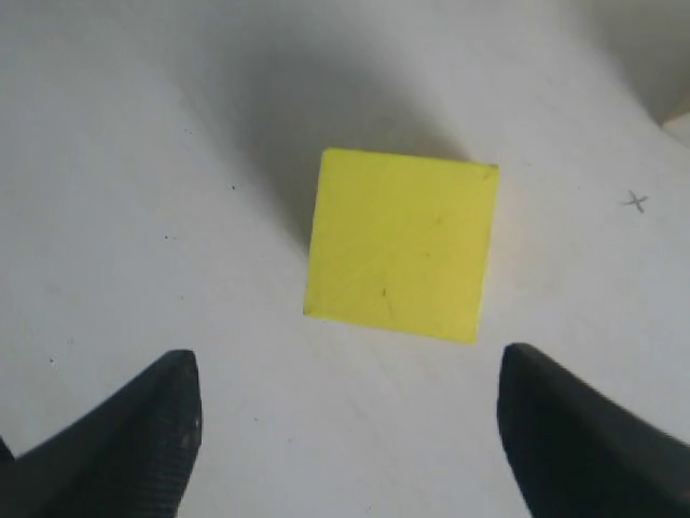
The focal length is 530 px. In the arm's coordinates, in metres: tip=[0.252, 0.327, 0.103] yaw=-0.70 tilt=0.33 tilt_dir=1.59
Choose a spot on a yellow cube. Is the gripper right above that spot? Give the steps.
Yellow cube: pixel (397, 244)
Going straight down, the gripper lands at: (384, 321)
Offset right in the image ≈ 0.003 m
Offset up in the image ≈ 0.026 m
Image right, in the arm's axes = (cos(yaw), sin(yaw)) = (cos(-0.70), sin(-0.70)) = (0.765, -0.644)
Image up, in the arm's axes = (-sin(yaw), cos(yaw)) = (0.644, 0.765)
Move = offset right × image right + offset up × image up = 0.003 × (0.765, -0.644) + 0.026 × (0.644, 0.765) = (0.019, 0.018) m
Target = tip + move = (0.252, 0.327) + (0.019, 0.018) = (0.271, 0.345) m
Length of the move = √(0.019² + 0.018²) = 0.026 m
Lined up (within 0.02 m)? 0.026 ≥ 0.02, so no
